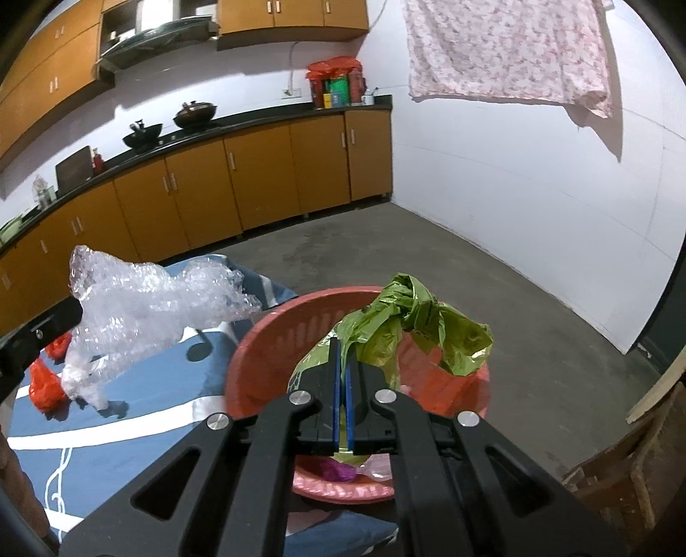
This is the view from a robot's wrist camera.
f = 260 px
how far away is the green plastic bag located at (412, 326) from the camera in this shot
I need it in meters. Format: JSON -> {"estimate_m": 0.15}
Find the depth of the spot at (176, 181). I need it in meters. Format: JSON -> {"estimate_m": 1.29}
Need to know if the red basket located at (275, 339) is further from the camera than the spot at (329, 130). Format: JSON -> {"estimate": false}
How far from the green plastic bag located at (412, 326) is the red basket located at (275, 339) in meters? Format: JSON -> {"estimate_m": 0.23}
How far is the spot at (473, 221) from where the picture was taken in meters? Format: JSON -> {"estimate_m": 1.36}
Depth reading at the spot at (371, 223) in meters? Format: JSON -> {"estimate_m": 1.76}
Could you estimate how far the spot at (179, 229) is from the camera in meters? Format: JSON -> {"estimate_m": 1.44}
